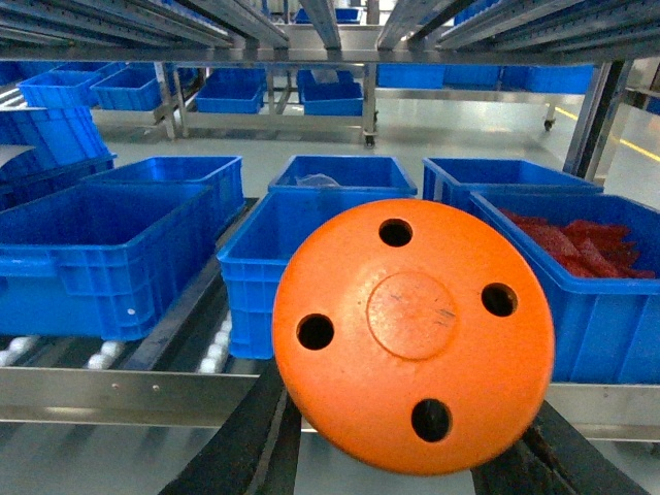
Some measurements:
What is the distance between point (594, 354) and the orange round holed cap @ (413, 334), measured point to point (m)?
Answer:
0.617 m
What is the distance between point (237, 474) and point (459, 408), measured point to point (m)?
Answer:
0.035 m
What is the distance between point (260, 15) and point (592, 94), measured point to point (m)?
Answer:
0.923 m
What is the distance between point (242, 265) and point (394, 370), measured point to point (m)?
Answer:
0.503 m
From the camera's point of view, is the orange round holed cap @ (413, 334) or point (592, 94) farther away?
Answer:
point (592, 94)
What's the depth to point (237, 474) (m)?
Answer:
0.062 m
Estimate depth: point (459, 408). Report lengths in m.
Answer:
0.065 m
From where this photo was taken, how far away is point (594, 354) (m)?
Answer:
0.566 m
